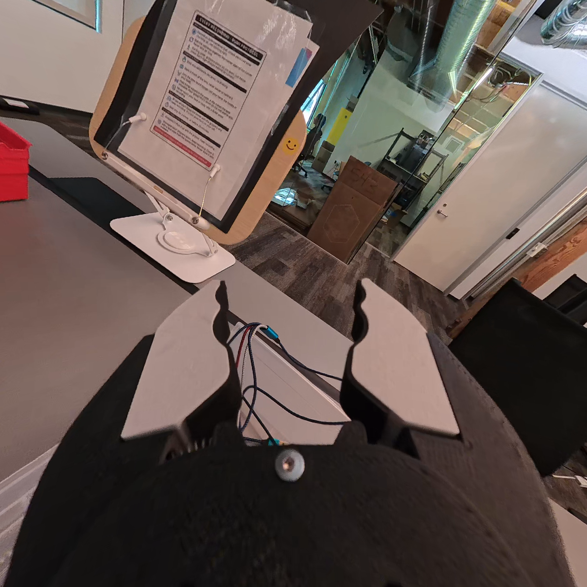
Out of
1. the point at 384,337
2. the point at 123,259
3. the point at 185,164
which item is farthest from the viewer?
the point at 123,259

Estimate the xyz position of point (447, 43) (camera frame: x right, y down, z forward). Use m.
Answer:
(2.393, -3.893, 3.836)

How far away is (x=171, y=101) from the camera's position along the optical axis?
0.386 m

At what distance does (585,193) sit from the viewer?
3.007 metres

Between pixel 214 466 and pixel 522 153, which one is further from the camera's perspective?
pixel 522 153

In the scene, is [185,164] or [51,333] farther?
[185,164]

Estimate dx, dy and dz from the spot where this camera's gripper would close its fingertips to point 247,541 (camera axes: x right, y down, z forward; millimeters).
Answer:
(-6, 48, -105)

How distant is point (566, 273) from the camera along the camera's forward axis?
8.812ft

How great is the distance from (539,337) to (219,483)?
845mm

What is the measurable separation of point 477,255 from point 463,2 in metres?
2.993

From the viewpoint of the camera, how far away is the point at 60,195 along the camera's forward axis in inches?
19.37

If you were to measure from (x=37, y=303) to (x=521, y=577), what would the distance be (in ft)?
1.551

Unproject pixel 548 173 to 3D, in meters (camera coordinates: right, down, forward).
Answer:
(2.953, -1.392, 2.858)

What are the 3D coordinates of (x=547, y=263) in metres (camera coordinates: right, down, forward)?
(2.161, -0.257, 2.099)

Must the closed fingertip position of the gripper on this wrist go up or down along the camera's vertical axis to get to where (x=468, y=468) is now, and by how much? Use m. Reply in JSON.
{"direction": "down", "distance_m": 0.044}

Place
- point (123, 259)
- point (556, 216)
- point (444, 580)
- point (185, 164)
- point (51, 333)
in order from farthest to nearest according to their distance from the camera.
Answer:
1. point (556, 216)
2. point (123, 259)
3. point (185, 164)
4. point (51, 333)
5. point (444, 580)

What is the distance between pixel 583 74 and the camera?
2.428 metres

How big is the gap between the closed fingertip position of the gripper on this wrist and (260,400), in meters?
0.269

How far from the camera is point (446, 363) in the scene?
7.8 centimetres

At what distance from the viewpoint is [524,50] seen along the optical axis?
8.182 feet

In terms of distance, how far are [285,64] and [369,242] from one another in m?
3.959

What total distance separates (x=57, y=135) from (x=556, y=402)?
1480mm

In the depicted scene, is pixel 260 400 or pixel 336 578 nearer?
pixel 336 578

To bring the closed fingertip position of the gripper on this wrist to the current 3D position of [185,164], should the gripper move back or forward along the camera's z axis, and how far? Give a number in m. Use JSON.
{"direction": "forward", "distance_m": 0.249}

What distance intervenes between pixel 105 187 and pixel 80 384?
501 millimetres

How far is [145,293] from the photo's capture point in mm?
414

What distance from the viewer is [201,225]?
393 millimetres
